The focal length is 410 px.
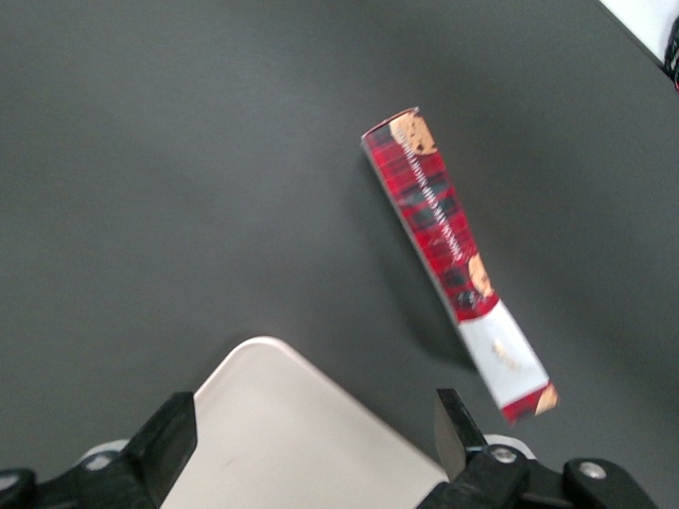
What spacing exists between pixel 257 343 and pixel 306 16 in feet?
0.907

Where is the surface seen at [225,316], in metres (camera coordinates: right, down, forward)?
(-0.105, 0.051, 0.369)

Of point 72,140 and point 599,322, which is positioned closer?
point 72,140

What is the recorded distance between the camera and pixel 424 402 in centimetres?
38.4

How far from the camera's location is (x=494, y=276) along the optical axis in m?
0.361

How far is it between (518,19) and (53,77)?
1.239ft

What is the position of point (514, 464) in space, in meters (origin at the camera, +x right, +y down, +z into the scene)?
(0.041, 0.049, 0.098)

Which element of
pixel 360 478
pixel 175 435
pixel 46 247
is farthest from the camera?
pixel 360 478

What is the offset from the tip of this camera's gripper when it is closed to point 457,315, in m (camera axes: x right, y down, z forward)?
(0.088, -0.016, 0.108)

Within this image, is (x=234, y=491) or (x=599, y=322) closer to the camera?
(x=599, y=322)

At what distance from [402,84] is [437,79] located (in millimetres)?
29

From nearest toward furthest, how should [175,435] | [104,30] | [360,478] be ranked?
[175,435]
[104,30]
[360,478]

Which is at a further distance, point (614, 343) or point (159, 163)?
point (614, 343)

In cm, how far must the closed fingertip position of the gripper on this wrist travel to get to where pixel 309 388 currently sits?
22.9

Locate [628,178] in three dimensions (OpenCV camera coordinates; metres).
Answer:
(0.244, -0.069, 0.348)

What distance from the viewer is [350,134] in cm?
33.9

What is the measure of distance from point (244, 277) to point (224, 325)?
0.049 m

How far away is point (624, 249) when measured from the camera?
358 mm

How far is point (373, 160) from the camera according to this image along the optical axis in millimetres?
267

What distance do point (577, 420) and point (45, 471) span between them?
20.12 inches

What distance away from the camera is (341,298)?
1.197 ft

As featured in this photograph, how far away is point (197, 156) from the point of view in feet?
1.124

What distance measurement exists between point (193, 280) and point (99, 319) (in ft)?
0.312

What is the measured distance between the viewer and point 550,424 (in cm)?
38.7

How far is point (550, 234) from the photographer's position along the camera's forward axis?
0.355 metres

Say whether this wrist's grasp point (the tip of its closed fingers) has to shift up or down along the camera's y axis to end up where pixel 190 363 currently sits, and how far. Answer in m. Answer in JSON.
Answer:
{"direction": "down", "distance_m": 0.042}

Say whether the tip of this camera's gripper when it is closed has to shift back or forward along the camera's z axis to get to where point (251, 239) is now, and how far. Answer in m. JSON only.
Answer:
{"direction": "forward", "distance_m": 0.191}
